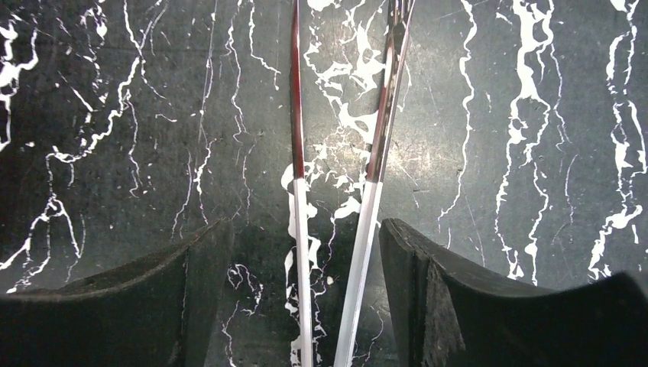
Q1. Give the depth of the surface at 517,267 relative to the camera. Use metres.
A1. 0.198 metres

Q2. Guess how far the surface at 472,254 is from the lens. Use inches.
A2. 7.8 inches

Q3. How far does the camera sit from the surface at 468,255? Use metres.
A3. 0.198 metres

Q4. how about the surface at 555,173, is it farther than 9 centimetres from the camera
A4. yes

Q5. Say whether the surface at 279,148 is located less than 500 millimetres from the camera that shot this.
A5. yes

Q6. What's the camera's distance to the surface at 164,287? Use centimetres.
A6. 8.6 centimetres

